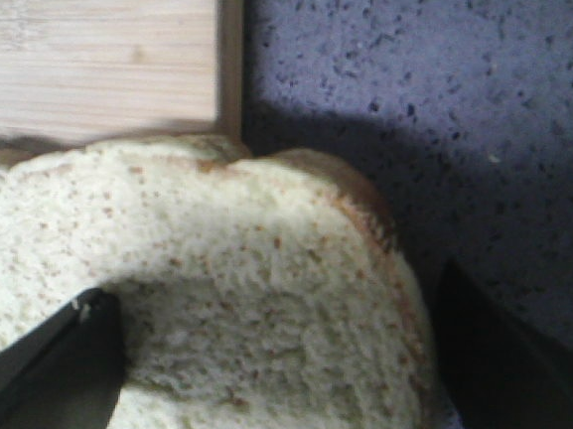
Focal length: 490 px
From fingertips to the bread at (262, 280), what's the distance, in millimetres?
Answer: 12
